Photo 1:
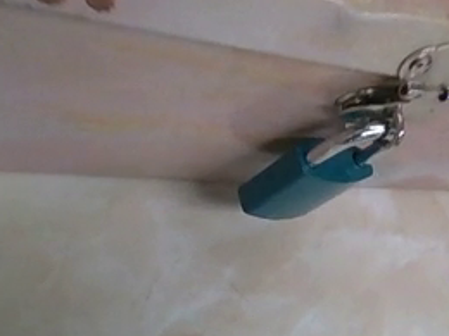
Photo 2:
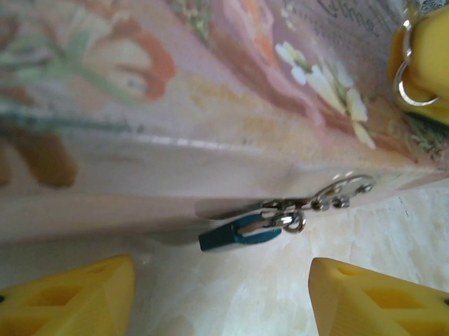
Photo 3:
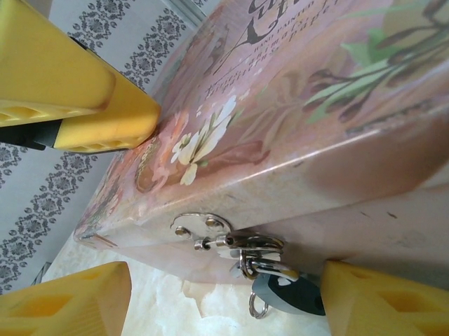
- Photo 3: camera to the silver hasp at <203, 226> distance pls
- 8.1 cm from the camera.
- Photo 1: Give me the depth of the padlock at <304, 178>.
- I'd estimate 15.8 cm.
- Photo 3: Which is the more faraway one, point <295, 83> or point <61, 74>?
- Point <61, 74> is further away.
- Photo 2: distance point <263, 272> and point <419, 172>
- Approximately 8.8 cm.
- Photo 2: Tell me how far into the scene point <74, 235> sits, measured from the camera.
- Roughly 9.3 cm from the viewpoint.
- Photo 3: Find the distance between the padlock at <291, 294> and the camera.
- Depth: 10.2 cm.
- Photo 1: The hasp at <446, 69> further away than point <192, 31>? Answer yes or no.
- Yes
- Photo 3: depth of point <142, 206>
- Point <142, 206> sits about 9.6 cm away.
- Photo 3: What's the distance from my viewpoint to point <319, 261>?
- Point <319, 261> sits about 9.4 cm away.
